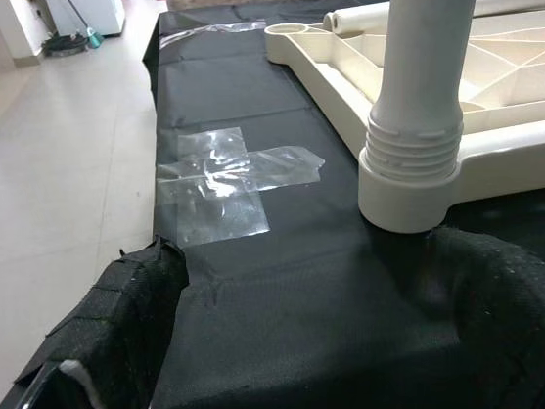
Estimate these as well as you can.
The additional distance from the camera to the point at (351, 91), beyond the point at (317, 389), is 0.219 metres.
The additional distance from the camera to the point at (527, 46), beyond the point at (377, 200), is 0.174 metres.
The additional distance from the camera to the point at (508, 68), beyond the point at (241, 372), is 0.198 metres.
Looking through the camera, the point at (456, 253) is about 0.089 metres away.
